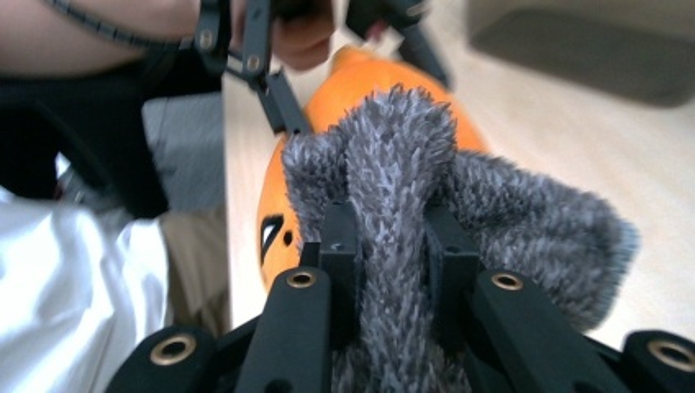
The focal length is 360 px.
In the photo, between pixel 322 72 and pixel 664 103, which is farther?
pixel 322 72

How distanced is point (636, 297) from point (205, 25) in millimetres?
250

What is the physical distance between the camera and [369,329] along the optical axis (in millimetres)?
73

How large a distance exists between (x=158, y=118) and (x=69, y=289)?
1576mm

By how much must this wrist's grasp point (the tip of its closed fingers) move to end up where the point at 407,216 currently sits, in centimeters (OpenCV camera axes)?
(0.5, -0.2, -3.2)

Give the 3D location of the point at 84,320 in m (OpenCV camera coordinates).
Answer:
(-0.190, 0.090, 0.255)

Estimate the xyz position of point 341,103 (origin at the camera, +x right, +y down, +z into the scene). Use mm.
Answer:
(-2, -39, 150)

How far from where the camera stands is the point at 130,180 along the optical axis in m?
0.47

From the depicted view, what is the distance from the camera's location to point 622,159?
245 millimetres

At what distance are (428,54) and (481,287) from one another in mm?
129

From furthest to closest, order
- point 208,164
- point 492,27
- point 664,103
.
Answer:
point 208,164
point 492,27
point 664,103

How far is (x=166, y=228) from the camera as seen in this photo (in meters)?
0.36

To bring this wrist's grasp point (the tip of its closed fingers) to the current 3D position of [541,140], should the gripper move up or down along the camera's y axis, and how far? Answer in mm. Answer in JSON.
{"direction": "up", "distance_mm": 49}

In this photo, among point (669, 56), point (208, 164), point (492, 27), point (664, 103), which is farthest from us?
point (208, 164)

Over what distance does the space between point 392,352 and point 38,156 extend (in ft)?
4.69

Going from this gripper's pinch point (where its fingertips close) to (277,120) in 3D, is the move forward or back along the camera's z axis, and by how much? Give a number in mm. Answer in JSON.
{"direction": "forward", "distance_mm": 43}

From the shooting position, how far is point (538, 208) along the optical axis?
92 millimetres

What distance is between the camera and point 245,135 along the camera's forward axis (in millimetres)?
319

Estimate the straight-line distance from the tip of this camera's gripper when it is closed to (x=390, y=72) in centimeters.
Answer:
8.0

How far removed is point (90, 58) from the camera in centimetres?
32.9

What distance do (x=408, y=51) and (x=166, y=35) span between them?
0.750ft

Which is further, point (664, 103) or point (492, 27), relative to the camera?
point (492, 27)

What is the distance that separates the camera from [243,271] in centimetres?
22.5

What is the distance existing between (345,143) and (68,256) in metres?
0.31

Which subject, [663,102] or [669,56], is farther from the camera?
[669,56]

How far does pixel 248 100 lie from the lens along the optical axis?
0.35 metres

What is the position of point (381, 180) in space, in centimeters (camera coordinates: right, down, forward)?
(0.8, -0.4, 8.3)
